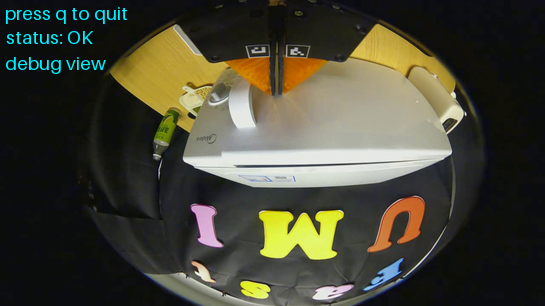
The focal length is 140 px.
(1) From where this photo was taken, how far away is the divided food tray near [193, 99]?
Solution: 32.2 cm.
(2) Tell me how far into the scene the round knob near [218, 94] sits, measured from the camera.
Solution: 16.0 cm.
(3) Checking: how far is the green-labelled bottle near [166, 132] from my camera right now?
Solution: 32.5 cm.
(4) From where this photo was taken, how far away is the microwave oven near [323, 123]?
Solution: 11.6 cm.
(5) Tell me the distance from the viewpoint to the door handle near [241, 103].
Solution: 11.7 cm.
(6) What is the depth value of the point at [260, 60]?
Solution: 7.6 cm.
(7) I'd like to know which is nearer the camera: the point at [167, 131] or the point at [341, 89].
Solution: The point at [341, 89].
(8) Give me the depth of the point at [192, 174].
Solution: 62.4 cm.
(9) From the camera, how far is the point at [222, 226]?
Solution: 51.3 cm.
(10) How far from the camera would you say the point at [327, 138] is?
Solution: 11.0 cm.
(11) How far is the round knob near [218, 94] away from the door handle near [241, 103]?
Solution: 7.3 cm.
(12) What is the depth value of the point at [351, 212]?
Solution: 40.4 cm.
